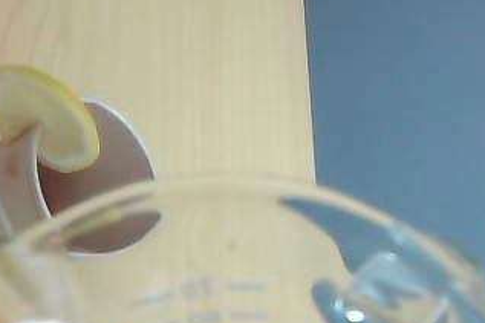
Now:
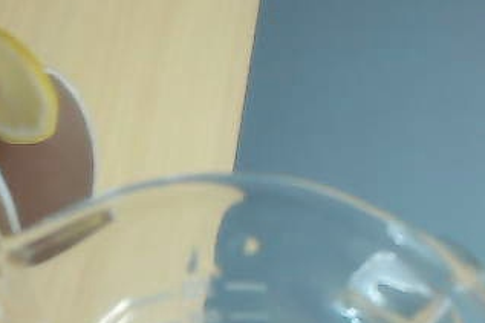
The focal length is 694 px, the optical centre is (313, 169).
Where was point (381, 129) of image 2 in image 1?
[464, 104]
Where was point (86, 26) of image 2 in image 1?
[134, 63]
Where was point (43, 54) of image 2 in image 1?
[99, 96]
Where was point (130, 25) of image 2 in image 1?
[177, 53]
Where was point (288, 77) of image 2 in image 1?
[359, 76]
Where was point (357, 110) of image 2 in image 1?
[435, 92]
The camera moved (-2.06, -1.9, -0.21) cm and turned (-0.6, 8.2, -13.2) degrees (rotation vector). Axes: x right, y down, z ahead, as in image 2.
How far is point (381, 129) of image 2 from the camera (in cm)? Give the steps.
In image 1: (464, 104)
Lens distortion: small
Corrected for the turn = (464, 104) rotated by (0.6, -8.2, 13.2) degrees = (375, 122)
Shift in y = 122 − 129 = -7 px, too small to triangulate
Estimated depth ≈ 189.9 cm
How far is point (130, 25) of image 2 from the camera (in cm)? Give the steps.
In image 1: (177, 53)
Lens distortion: small
Corrected for the turn = (177, 53) rotated by (0.6, -8.2, 13.2) degrees = (103, 0)
Shift in x = 103 − 130 = -27 px
Pixels from centre = 103 − 313 = -210 px
Depth = (focal length × move right − pixels from centre × move ahead) ÷ shift = (694 × (-2.06) − (-210) × (-0.21)) ÷ (-27) = (-1429.64 − 44.1) ÷ (-27) = -1473.74 ÷ (-27) = 54.6 cm
